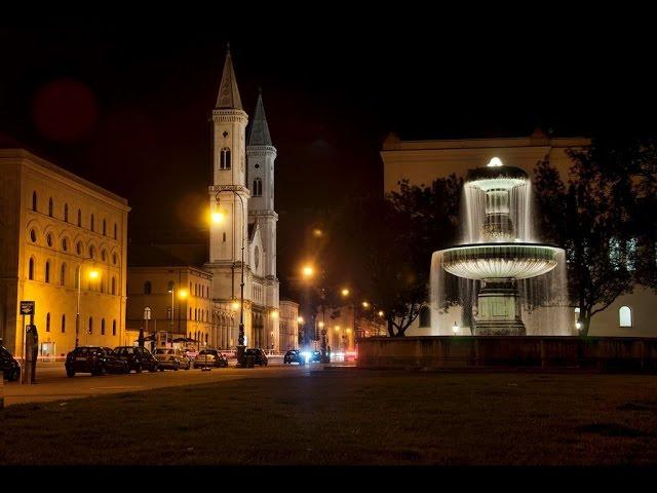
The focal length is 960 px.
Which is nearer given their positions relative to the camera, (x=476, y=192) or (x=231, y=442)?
(x=231, y=442)

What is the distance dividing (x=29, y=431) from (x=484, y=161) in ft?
214

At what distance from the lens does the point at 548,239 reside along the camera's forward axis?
47.2 m

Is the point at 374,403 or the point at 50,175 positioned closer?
the point at 374,403

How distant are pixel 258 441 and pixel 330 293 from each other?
46568 millimetres

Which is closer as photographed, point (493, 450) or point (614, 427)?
point (493, 450)

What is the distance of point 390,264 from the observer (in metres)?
49.8

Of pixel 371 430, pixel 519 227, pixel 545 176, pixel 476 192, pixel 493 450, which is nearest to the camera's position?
pixel 493 450

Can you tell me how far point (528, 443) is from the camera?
31.2 feet

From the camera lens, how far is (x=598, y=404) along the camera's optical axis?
14.4m

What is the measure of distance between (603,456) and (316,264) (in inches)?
1776

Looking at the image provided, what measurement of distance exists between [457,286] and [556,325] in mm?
12567

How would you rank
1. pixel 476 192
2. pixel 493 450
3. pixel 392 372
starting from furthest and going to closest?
pixel 476 192, pixel 392 372, pixel 493 450

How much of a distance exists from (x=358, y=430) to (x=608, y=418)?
11.5ft

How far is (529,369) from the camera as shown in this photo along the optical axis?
26688mm

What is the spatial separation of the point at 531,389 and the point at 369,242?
107ft

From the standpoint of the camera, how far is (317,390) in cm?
1870

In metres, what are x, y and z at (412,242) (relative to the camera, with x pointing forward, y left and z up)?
(50.06, -4.36, 0.19)

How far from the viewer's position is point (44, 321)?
70.1 m

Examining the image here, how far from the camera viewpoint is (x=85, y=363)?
38.8 m

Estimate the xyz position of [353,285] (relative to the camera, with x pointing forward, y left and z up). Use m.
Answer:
(50.88, -1.33, -2.04)

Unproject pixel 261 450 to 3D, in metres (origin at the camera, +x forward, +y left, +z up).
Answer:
(9.02, 0.63, -1.91)

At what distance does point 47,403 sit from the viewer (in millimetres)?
16766
